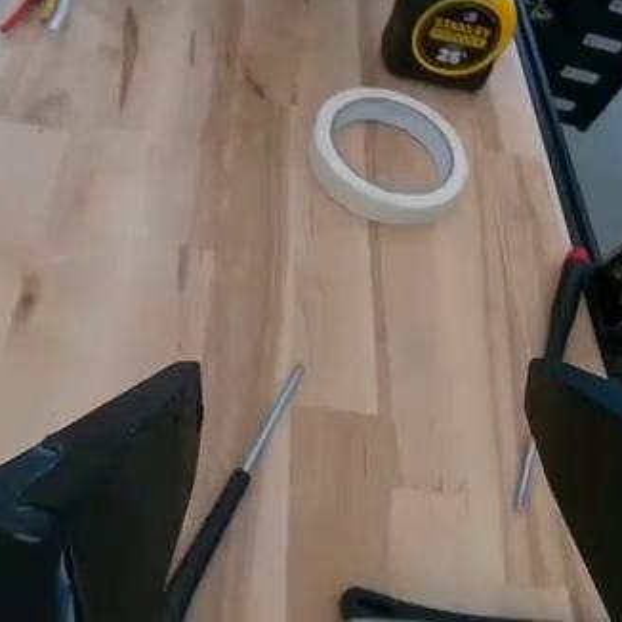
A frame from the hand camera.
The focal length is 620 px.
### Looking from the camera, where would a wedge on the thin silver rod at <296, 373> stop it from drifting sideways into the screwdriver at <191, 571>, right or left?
Left

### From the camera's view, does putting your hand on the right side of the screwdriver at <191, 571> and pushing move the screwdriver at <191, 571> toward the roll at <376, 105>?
No

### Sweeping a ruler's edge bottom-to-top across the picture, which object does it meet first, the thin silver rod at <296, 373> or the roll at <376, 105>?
The thin silver rod

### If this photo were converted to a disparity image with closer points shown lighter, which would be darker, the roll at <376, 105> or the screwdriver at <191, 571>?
The roll

